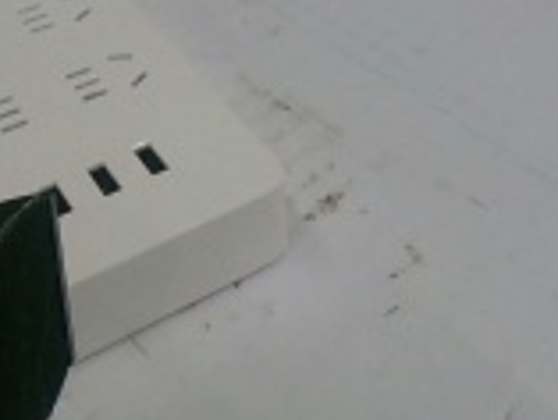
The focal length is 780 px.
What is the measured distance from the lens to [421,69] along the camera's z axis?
289mm

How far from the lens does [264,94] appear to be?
11.05 inches

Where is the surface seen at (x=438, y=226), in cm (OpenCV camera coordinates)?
(4.9, 0.5, 23.6)

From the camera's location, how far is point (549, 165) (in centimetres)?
25.4

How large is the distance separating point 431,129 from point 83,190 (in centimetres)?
12.2

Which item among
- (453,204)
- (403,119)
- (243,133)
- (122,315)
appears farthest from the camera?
(403,119)

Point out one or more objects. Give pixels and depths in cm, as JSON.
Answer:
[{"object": "power strip", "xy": [40, 69], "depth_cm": 24.4}]

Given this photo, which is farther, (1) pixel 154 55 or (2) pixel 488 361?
(1) pixel 154 55

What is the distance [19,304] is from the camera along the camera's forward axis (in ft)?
0.322

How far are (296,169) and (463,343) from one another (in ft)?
0.266

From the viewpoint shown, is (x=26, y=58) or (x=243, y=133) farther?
(x=26, y=58)

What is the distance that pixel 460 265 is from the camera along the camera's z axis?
22.5 centimetres

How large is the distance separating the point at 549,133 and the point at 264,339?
127 millimetres

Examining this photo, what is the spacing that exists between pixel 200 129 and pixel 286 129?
0.051 meters

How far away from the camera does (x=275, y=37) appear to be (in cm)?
30.5

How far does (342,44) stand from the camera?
30.2cm

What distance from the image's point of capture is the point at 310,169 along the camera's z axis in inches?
9.98

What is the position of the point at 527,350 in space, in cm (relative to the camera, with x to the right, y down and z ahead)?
(6.7, 3.8, 20.4)
